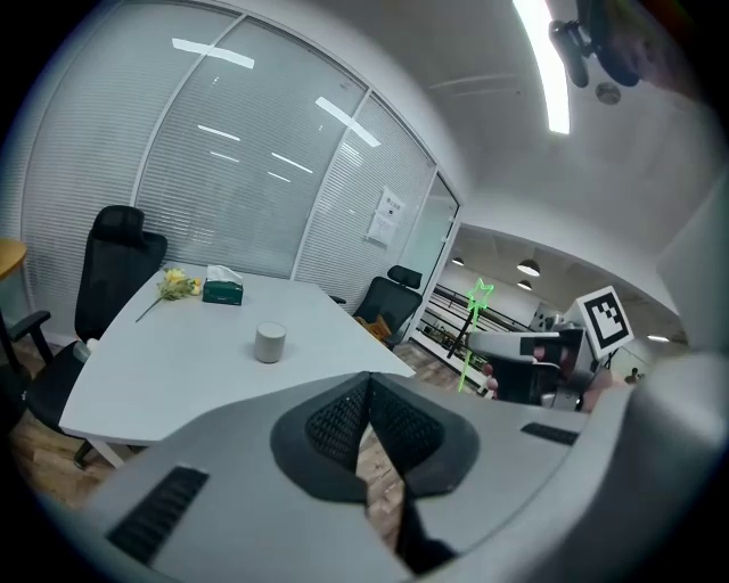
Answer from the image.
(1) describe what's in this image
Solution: A fisheye view past a gripper's dark jaws shows a white table with a cup, a green tissue box and yellow flowers, with office chairs, a glass partition with blinds, and a second device with a black-and-white marker holding a green star-topped stick on the right.
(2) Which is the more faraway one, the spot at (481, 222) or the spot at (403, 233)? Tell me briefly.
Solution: The spot at (481, 222) is further.
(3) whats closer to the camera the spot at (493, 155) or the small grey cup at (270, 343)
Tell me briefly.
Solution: The closer one is the small grey cup at (270, 343).
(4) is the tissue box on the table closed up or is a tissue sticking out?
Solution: A tissue is sticking out of the top of the box.
